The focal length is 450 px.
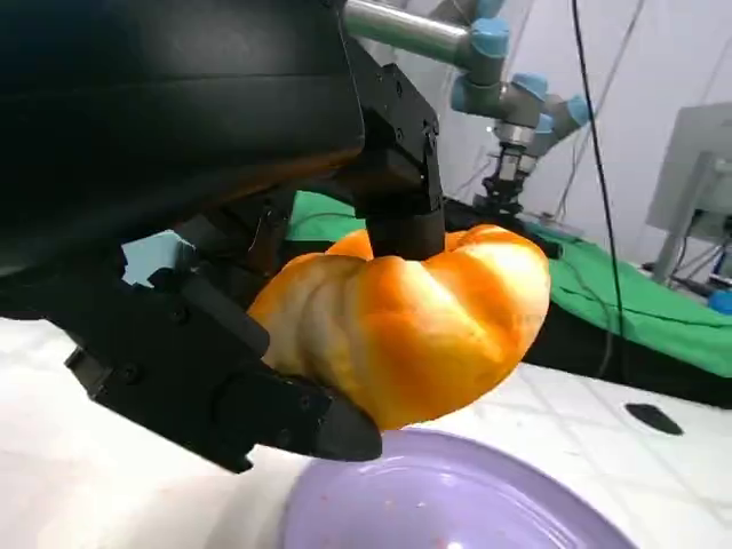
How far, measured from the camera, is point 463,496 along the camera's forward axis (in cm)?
28.0

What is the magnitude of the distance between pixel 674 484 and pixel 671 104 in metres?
1.687

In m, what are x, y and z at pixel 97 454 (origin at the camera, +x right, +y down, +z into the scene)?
(-0.150, 0.098, 0.244)

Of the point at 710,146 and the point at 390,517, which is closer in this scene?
the point at 390,517

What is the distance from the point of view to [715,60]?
155.7 centimetres

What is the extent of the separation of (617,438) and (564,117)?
0.858 meters

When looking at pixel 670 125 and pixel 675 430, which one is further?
pixel 670 125

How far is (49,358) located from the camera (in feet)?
1.022

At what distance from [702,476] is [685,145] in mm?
1080

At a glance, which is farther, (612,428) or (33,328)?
(612,428)

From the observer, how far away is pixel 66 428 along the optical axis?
10.04 inches

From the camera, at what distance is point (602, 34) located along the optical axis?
1.580 meters

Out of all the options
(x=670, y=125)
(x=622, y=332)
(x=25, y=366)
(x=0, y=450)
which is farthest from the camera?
(x=670, y=125)

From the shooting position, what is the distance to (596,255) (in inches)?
39.94

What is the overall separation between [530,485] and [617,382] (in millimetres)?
355

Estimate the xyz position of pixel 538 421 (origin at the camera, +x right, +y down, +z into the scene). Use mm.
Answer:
(155, 136, 419)

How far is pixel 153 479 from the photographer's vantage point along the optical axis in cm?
23.8

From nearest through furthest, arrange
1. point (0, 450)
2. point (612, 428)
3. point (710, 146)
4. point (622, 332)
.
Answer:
1. point (0, 450)
2. point (612, 428)
3. point (622, 332)
4. point (710, 146)

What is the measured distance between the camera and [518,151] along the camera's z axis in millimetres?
931

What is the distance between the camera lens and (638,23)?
1.558m

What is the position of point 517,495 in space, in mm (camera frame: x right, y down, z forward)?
(95, 143, 290)

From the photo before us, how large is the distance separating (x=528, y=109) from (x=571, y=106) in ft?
0.771

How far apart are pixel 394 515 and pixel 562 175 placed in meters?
1.706
